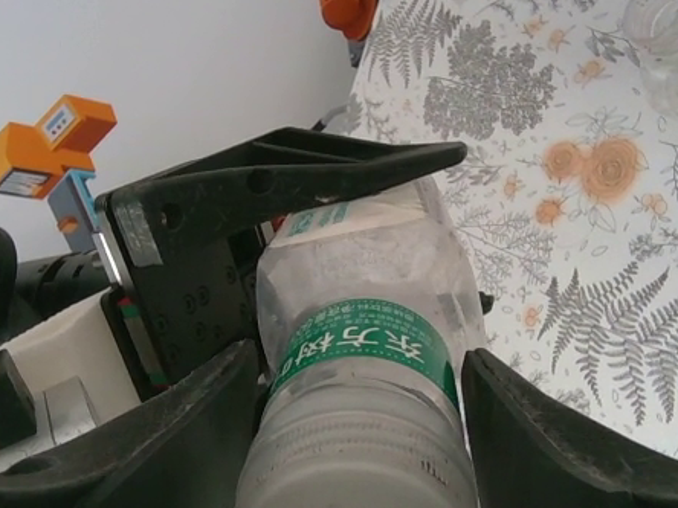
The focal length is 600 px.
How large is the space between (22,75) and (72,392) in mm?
563

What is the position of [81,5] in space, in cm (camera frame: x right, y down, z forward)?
(-25.3, -24.5, 61.0)

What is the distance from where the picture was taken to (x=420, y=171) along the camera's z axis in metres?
0.205

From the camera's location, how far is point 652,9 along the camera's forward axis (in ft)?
0.758

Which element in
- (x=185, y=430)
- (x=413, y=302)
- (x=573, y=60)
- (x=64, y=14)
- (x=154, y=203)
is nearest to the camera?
(x=185, y=430)

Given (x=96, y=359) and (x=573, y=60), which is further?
(x=573, y=60)

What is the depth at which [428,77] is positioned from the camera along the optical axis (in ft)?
1.941

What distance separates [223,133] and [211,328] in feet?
1.849

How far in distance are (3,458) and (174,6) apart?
2.001ft

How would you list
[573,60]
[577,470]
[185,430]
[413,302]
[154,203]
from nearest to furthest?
[577,470]
[185,430]
[413,302]
[154,203]
[573,60]

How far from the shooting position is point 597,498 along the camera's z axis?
0.199 ft

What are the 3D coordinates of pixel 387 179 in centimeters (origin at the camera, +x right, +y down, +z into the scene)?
(1.6, -2.5, 20.0)

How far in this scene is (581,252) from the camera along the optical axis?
0.422 m

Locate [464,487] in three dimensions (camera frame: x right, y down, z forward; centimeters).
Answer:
(1.9, 3.6, 8.9)

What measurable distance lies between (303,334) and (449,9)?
1.711 ft

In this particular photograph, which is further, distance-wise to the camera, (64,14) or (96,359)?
(64,14)

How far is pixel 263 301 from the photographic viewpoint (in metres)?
0.165

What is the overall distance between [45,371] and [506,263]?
388 millimetres

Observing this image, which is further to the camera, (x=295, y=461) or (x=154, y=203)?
(x=154, y=203)

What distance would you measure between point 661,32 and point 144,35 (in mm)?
551

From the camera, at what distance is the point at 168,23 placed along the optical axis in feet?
2.143

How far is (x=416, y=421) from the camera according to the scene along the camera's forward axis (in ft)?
0.307

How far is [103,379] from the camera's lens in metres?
0.172
